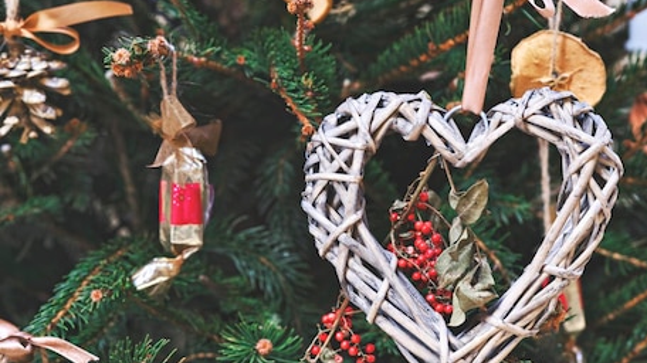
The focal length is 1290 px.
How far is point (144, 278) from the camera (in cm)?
83.5
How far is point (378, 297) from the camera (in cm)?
73.8
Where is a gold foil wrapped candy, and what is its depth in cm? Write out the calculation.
Position in the image: (179, 192)
Edges: (163, 291), (189, 114)
Span in pixels = sqrt((189 - 163)^2 + (291 - 114)^2) = 179 px
Real span: about 11.5 cm
Depth = focal length * real span / span in pixels = 1290 * 11.5 / 179 = 82.9 cm
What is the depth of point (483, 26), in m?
0.793
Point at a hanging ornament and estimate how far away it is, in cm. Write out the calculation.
Position in the image: (444, 138)
Edges: (319, 251), (615, 194)
Span in pixels = sqrt((615 - 319)^2 + (251 - 194)^2) = 301 px
Real span: about 17.3 cm
Depth = focal length * real span / span in pixels = 1290 * 17.3 / 301 = 74.1 cm
